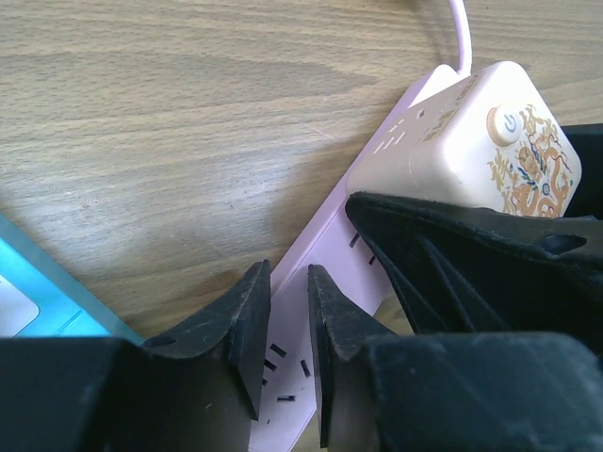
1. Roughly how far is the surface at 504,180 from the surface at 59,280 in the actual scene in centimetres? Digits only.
14.9
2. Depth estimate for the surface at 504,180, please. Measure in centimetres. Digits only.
11.6
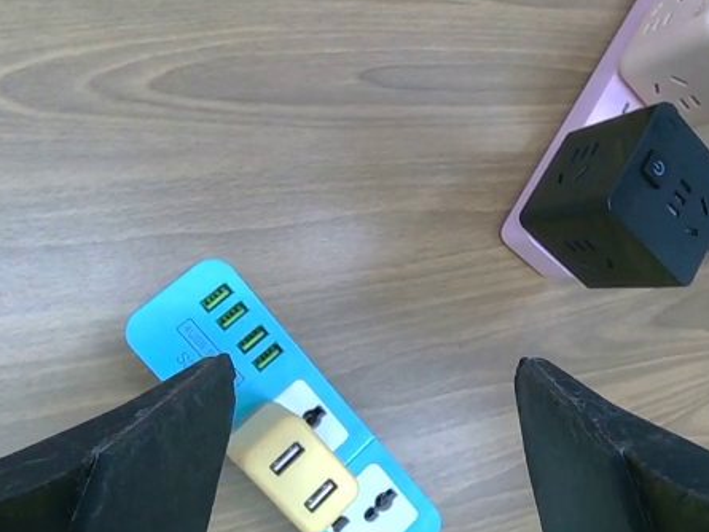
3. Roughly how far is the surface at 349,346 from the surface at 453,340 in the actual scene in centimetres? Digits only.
5.5
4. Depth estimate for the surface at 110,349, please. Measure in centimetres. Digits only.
26.4
